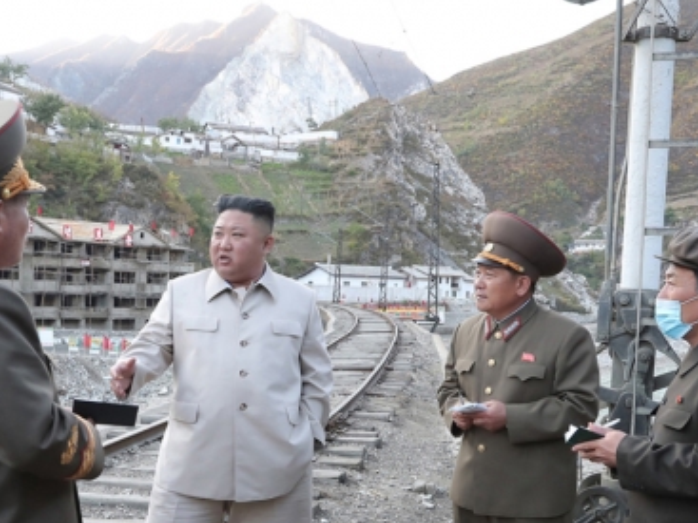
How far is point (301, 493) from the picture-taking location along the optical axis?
126 inches

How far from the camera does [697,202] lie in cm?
5404

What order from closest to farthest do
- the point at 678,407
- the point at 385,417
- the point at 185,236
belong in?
the point at 678,407, the point at 385,417, the point at 185,236

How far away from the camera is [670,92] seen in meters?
4.73

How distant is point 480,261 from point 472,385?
20.6 inches

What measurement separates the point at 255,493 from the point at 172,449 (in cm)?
37

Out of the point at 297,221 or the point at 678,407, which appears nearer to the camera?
the point at 678,407

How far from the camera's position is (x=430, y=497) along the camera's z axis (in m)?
6.39

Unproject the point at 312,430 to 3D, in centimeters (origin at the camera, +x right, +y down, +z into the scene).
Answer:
(-15, 68, 326)

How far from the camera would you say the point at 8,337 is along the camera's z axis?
1769mm

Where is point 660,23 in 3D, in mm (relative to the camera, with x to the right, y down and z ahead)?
(1656, -1281, 4610)

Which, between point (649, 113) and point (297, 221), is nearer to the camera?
point (649, 113)

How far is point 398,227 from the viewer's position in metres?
79.8

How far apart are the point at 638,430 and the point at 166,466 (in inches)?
103

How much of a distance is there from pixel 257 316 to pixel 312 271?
51219 mm

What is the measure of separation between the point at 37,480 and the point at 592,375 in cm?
220

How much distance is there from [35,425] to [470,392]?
7.12 feet

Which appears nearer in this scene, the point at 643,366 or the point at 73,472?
the point at 73,472

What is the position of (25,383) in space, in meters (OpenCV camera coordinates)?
(-0.72, 0.27, 1.74)

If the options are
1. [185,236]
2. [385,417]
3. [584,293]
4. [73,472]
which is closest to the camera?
[73,472]

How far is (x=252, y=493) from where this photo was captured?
2.98m

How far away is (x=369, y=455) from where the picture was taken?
7.58 m

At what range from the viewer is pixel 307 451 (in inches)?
124
